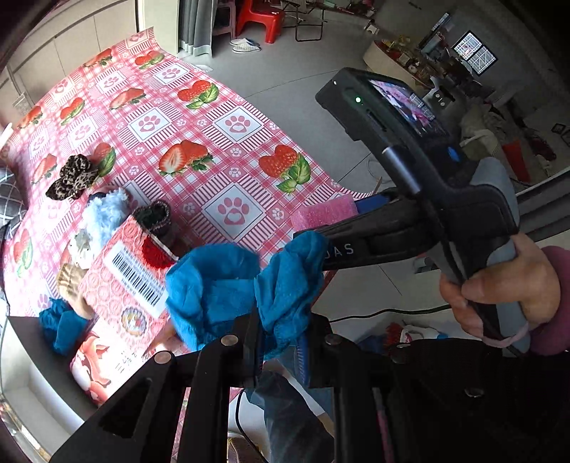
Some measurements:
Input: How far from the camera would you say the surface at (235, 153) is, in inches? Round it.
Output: 13 inches or so.
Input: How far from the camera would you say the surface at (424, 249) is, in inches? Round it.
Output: 3 inches or so.
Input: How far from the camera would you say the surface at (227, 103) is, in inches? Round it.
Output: 14 inches or so.
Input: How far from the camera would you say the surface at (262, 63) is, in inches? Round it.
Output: 48 inches or so.
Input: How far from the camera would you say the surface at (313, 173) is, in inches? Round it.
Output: 14 inches or so.
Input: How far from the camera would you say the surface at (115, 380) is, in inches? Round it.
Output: 6 inches or so.
